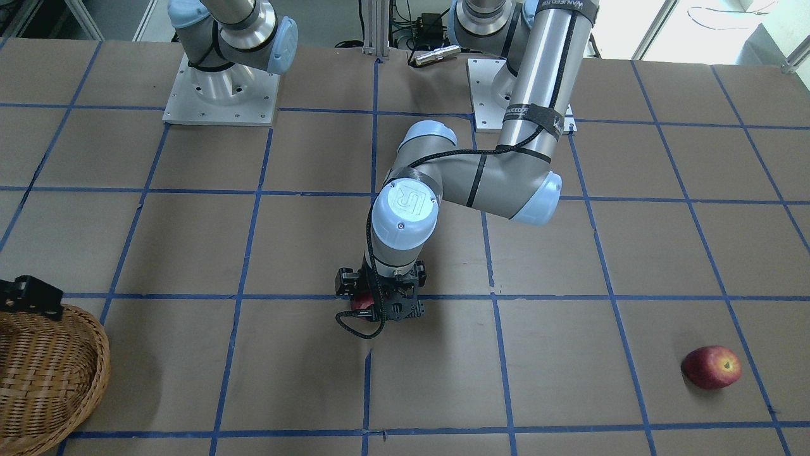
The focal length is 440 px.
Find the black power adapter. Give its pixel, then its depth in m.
(429, 25), 2.223 m
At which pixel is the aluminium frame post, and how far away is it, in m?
(376, 12), 1.085 m
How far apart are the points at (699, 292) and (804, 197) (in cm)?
41.1
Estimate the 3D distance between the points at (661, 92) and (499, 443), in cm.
99.2
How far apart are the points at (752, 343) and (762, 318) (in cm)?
6.5
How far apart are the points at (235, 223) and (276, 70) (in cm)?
33.2
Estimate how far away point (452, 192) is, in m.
0.58
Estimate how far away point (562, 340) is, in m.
0.83
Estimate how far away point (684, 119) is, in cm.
113.4
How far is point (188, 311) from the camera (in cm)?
82.2
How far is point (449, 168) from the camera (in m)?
0.57
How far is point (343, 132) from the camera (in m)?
1.05
